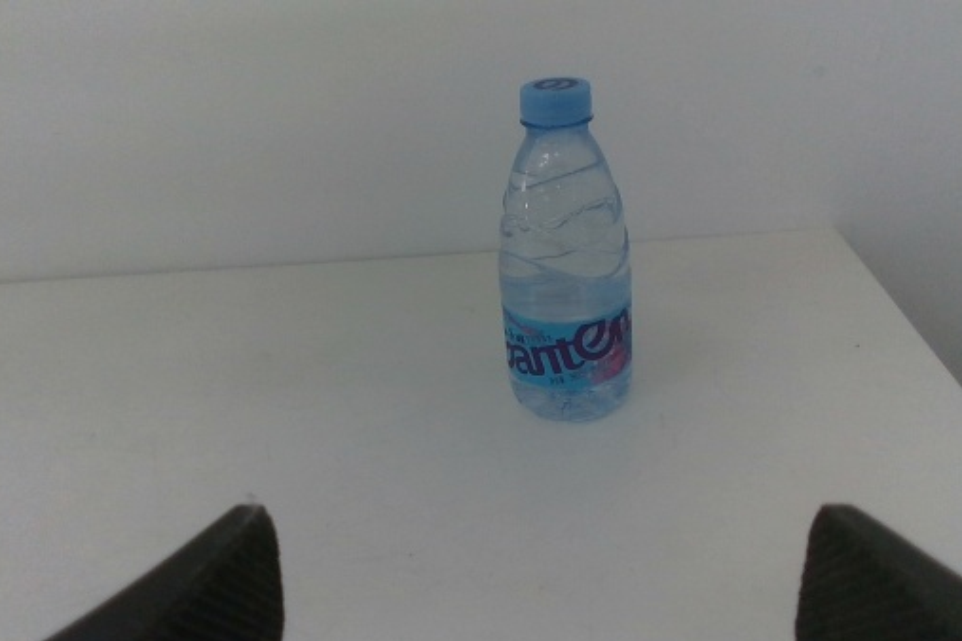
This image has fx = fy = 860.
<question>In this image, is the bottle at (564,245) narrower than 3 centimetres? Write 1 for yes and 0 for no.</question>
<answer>0</answer>
